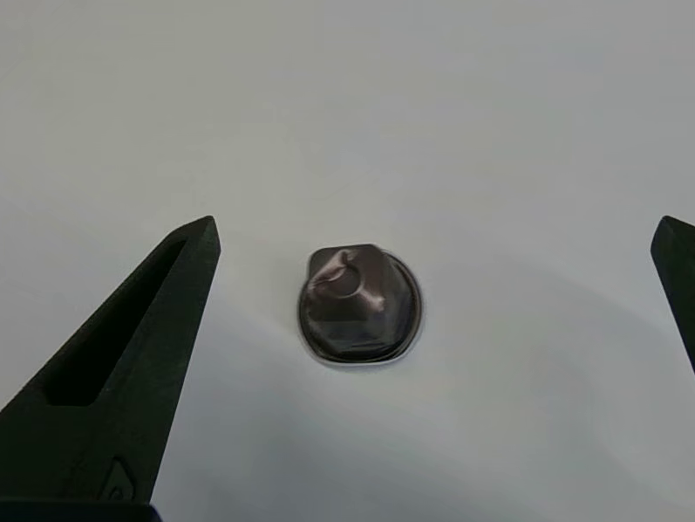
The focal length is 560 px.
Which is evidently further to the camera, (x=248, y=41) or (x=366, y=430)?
(x=248, y=41)

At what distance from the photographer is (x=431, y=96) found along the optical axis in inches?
7.36

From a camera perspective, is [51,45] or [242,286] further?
[51,45]

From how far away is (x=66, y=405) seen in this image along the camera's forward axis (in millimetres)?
84

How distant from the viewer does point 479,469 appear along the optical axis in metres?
0.140

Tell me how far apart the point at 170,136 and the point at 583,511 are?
0.166m

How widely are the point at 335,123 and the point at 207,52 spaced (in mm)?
58

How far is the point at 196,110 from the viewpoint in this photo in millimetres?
195

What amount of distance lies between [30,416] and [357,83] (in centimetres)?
14.8

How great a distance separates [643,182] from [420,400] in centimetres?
9.5

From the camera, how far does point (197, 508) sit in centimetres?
14.5

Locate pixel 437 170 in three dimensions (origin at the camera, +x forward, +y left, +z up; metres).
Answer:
(0.175, -0.028, 0.028)

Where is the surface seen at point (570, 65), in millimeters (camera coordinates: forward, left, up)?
(186, -76, 66)

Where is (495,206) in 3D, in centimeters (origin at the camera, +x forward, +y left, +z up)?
(16.8, -4.5, 1.7)

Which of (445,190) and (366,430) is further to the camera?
(445,190)

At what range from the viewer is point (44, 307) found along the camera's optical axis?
172mm

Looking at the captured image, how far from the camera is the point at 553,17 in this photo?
0.643ft

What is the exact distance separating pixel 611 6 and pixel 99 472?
211mm

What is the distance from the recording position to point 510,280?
0.158m

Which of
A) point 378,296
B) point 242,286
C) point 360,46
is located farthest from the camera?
point 360,46

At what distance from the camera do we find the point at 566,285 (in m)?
0.156

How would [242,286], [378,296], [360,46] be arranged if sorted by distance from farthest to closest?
1. [360,46]
2. [242,286]
3. [378,296]
